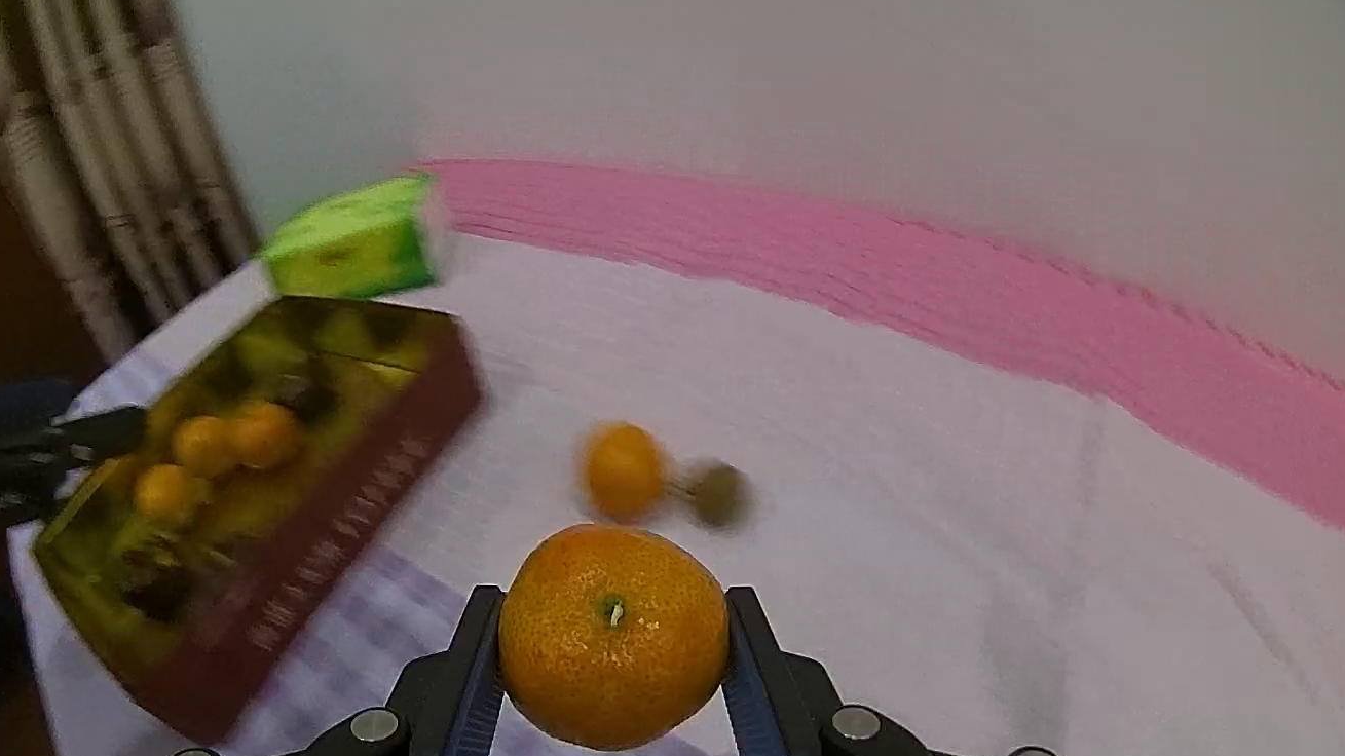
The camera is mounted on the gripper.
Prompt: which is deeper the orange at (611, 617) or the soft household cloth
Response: The soft household cloth.

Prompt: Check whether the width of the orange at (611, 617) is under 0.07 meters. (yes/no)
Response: Yes.

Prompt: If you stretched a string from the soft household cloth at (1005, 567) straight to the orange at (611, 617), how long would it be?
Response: 0.193 meters.

